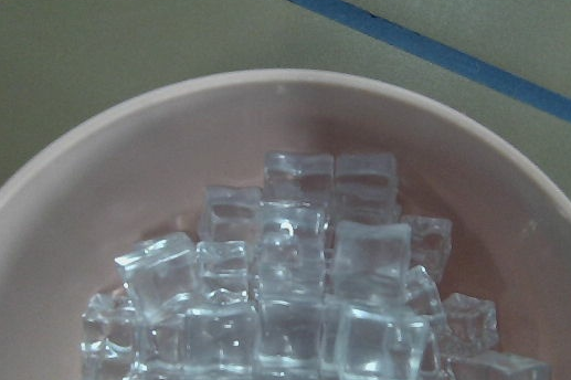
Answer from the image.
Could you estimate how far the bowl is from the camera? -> 0.161 metres
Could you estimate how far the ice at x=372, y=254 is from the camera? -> 0.171 metres
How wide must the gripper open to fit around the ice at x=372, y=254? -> 0.025 metres
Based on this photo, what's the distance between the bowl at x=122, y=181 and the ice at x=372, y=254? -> 0.084 metres
